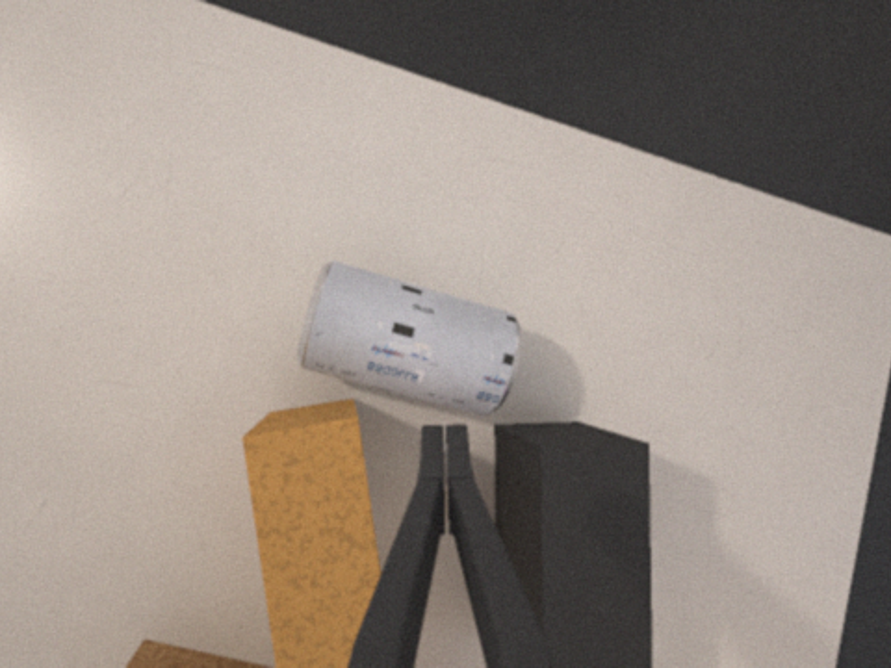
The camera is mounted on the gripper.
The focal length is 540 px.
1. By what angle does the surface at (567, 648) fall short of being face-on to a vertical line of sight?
0°.
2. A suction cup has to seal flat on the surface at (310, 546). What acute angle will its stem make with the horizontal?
90°.
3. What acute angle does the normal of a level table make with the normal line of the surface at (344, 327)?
8°.
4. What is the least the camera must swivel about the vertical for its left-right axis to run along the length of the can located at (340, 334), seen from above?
15°.
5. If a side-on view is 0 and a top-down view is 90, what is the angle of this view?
79°.
